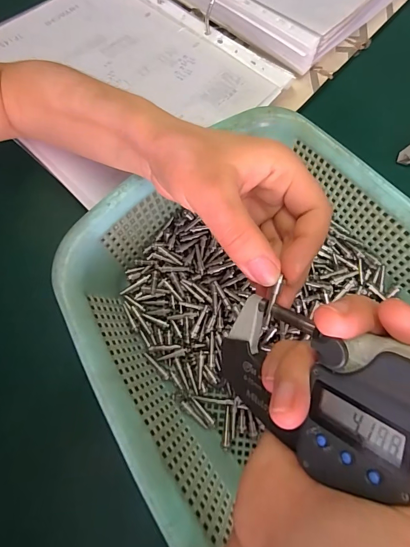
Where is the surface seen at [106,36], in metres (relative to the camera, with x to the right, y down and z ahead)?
(-0.116, -0.275, 0.348)

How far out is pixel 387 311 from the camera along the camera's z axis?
133mm

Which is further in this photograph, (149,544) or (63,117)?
(149,544)

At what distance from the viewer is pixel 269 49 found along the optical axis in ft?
1.11

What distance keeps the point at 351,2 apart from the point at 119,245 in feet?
1.21

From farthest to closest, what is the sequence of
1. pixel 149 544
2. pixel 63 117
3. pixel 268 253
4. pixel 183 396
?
pixel 149 544 > pixel 183 396 > pixel 63 117 > pixel 268 253

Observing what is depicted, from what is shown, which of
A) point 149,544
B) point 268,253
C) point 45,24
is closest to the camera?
point 268,253

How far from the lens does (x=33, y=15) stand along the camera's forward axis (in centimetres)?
34.8

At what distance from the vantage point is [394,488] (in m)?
0.14

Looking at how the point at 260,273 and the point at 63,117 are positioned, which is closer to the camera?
the point at 260,273

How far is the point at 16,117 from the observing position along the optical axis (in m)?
0.26

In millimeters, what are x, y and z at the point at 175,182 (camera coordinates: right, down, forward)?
(-15, -48, 172)

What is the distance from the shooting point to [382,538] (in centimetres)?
12.9

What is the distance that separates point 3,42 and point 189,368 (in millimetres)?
386

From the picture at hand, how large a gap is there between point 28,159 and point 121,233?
0.512ft

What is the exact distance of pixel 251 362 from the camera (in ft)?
0.60

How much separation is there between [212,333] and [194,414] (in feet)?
0.17

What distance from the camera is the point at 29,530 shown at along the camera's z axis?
0.994 feet

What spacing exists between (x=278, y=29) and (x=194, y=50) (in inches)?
3.79

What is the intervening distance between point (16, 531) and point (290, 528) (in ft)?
0.77

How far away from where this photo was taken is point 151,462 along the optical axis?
8.57 inches

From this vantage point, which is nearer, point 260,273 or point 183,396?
point 260,273

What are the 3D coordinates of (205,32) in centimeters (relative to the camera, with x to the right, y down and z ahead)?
(0.0, -27.3, 33.5)
